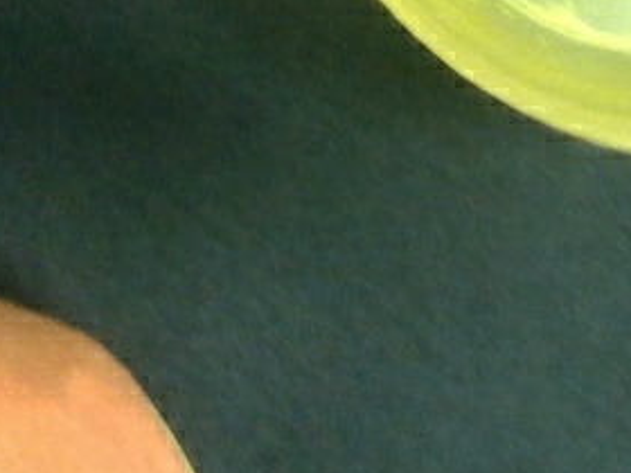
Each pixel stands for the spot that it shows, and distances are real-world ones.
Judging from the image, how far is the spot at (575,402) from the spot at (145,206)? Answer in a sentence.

The spot at (145,206) lies at a distance from the spot at (575,402) of about 76 mm.

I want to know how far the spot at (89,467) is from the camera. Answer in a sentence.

Looking through the camera, the spot at (89,467) is about 160 mm away.

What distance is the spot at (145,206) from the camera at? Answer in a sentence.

The depth at the spot at (145,206) is 223 mm.

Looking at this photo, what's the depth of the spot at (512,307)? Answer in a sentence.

In this image, the depth of the spot at (512,307) is roughly 220 mm.

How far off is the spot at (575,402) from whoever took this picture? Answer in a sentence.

Seen from the camera, the spot at (575,402) lies at a depth of 220 mm.

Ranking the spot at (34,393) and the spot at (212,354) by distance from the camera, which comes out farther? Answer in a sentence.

Ranking the spot at (34,393) and the spot at (212,354) by depth, the farther comes out as the spot at (212,354).

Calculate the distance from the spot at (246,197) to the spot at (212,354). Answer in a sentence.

The vector from the spot at (246,197) to the spot at (212,354) has a length of 26 mm.

